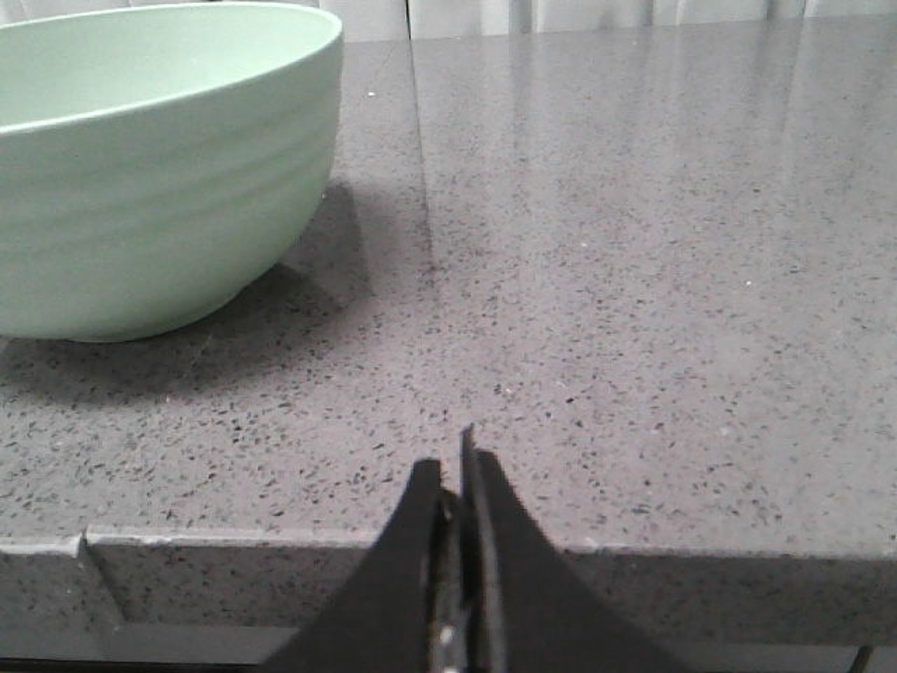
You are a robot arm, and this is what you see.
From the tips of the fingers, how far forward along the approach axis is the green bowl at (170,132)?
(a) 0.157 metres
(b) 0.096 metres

(b)

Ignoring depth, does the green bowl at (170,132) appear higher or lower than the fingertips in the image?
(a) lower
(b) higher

(b)

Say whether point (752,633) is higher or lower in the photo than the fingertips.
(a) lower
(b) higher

(a)

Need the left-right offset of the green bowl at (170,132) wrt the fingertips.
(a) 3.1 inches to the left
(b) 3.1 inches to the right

(a)

